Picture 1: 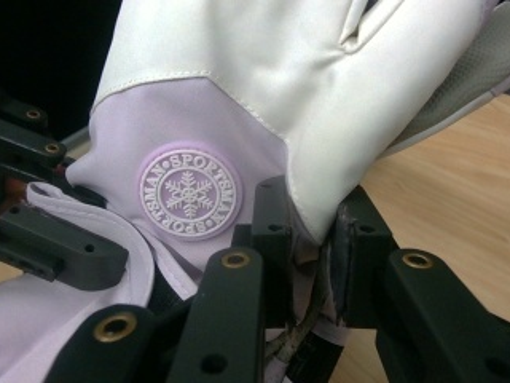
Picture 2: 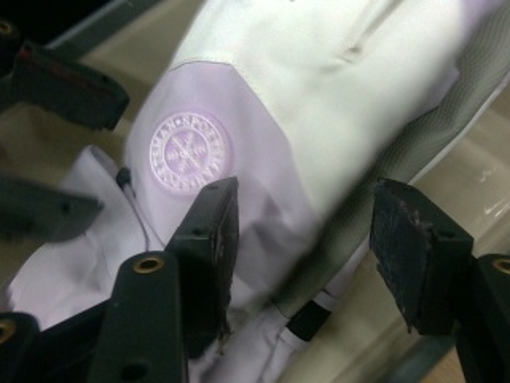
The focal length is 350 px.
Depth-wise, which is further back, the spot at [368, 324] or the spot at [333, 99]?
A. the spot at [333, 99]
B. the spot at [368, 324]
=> B
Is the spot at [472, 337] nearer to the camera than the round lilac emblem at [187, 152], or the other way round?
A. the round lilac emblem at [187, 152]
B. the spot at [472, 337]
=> B
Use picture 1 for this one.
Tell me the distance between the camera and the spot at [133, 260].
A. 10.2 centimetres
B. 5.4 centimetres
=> A
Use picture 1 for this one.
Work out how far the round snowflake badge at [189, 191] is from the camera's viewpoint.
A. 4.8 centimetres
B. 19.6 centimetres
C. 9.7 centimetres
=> C
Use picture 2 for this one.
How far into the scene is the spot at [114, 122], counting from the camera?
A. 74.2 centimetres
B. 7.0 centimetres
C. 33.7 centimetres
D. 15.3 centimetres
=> D
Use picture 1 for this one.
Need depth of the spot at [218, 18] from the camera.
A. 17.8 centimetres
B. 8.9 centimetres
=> B
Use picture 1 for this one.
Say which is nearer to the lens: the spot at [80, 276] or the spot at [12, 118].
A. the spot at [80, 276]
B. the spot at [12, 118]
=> A
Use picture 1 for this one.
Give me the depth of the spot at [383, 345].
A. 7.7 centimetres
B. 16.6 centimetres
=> A
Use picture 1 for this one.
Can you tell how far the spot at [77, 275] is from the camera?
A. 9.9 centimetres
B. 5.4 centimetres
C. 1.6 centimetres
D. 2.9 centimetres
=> A
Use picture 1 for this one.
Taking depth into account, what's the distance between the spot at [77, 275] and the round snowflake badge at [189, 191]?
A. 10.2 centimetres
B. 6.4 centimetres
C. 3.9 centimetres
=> C
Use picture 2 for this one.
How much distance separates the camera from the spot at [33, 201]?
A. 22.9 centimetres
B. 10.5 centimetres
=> B
